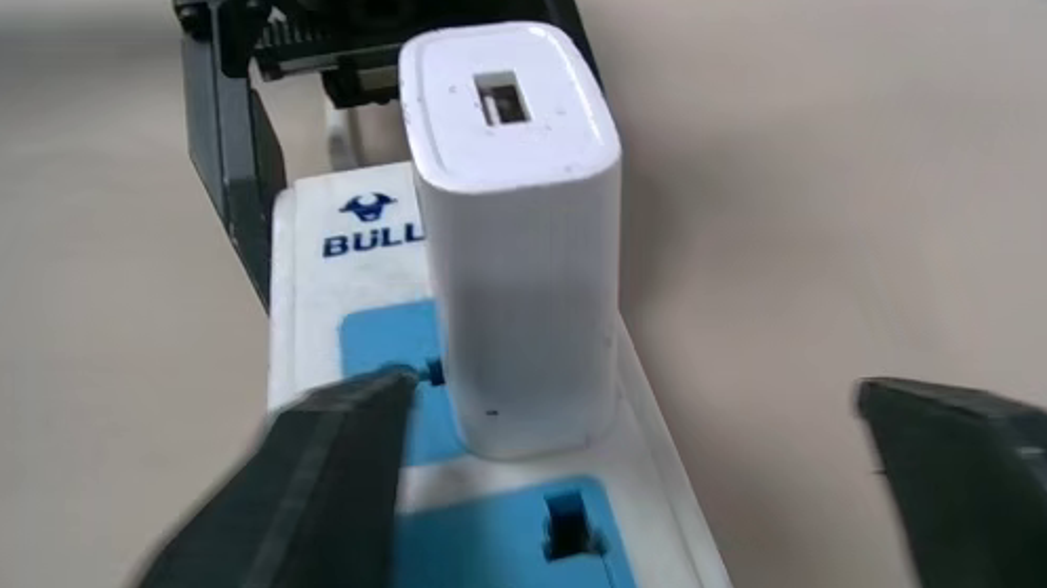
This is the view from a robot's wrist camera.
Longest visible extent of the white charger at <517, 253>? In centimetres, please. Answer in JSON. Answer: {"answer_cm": 6.2}
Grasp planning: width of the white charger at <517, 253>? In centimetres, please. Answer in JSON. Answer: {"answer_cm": 2.3}
